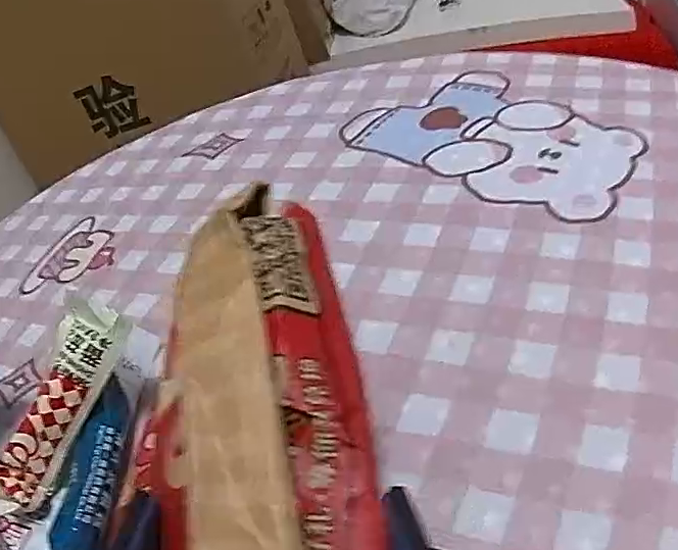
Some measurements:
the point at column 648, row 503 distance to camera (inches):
5.0
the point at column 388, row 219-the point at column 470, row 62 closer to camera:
point at column 388, row 219
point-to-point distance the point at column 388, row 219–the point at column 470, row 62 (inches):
5.4
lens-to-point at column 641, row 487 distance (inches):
5.1
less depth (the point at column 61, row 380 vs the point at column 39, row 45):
point at column 61, row 380
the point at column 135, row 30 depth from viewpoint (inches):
32.8
